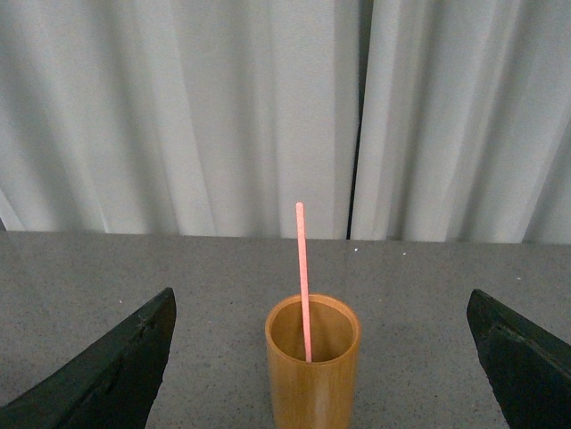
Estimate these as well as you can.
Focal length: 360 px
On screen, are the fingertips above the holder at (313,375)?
Yes.
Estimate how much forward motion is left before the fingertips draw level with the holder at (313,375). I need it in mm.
99 millimeters.
